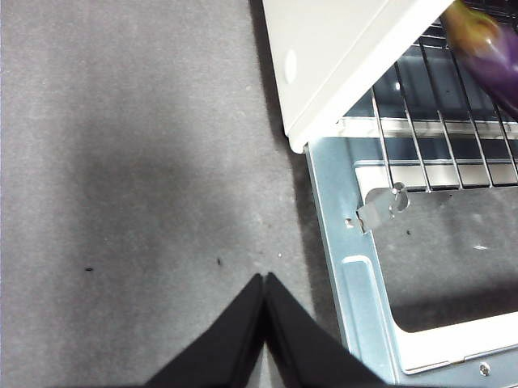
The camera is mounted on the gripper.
how much sideways and how much vertical for the gripper to target the eggplant at (482, 44)
Right 14.2 centimetres and up 7.9 centimetres.
How far in front of the tool tip does the eggplant at (482, 44) sit along the gripper's axis, ignoring sideways offset?
15.6 centimetres.
